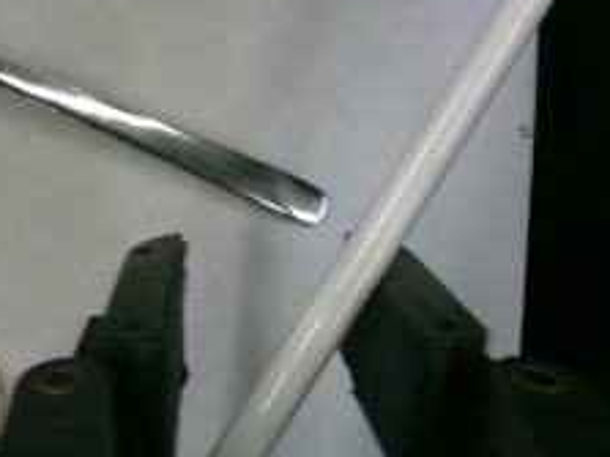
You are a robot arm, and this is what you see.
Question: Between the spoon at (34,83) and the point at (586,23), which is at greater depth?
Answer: point at (586,23)

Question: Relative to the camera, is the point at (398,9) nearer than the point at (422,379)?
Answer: no

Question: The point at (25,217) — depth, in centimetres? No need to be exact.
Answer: 14

